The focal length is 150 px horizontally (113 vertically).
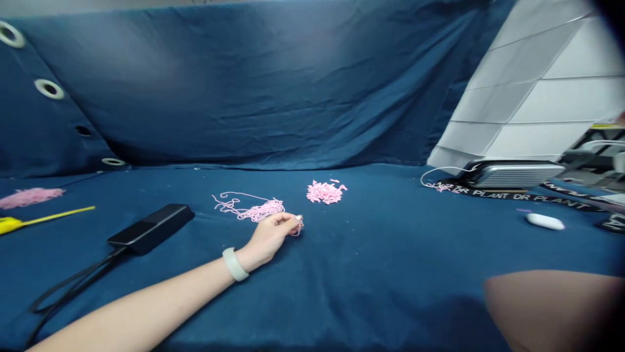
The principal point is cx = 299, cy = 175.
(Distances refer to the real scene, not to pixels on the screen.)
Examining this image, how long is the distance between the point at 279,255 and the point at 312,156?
515mm

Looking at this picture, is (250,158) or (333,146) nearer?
(333,146)

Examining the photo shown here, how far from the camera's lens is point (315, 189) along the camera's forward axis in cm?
49.3

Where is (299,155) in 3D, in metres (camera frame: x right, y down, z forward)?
(-0.001, -0.119, 0.695)

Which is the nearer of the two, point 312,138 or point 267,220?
point 267,220

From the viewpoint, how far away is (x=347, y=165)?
2.320 ft

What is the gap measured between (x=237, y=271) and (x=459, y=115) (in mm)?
874

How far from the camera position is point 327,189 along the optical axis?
1.603 feet

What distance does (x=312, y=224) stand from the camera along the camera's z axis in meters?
0.356

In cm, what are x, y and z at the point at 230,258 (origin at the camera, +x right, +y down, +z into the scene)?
(-10.4, 16.3, 22.8)

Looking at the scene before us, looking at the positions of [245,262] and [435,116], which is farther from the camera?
[435,116]

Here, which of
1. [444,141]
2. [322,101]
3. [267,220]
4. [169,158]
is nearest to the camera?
[267,220]

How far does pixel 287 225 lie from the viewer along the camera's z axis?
27.6cm

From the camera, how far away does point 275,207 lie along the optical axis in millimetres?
415

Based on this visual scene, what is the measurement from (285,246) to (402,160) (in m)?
0.712

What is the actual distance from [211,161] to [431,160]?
103.7cm

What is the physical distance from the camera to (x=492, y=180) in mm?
459

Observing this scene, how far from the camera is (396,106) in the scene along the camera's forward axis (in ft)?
1.866

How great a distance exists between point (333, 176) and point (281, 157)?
0.261 meters

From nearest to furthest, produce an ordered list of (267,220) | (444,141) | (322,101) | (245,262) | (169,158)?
1. (245,262)
2. (267,220)
3. (322,101)
4. (444,141)
5. (169,158)

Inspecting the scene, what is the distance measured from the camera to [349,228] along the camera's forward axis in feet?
1.132

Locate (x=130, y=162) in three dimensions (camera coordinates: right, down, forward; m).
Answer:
(-0.819, -0.086, 0.741)

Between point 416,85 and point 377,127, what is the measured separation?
20.4 cm
